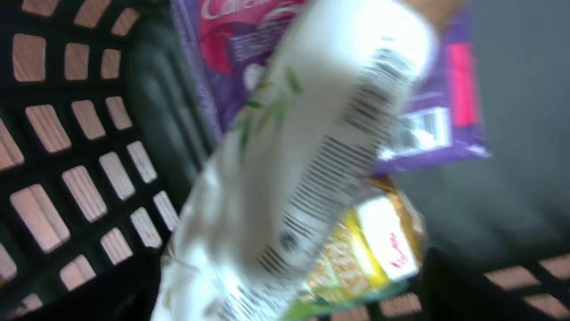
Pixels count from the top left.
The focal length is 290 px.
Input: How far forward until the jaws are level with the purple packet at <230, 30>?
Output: 7.0 cm
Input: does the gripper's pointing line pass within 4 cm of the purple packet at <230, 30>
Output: No
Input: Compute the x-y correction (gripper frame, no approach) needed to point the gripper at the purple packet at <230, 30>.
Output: 2.4 cm to the left, then 6.8 cm up
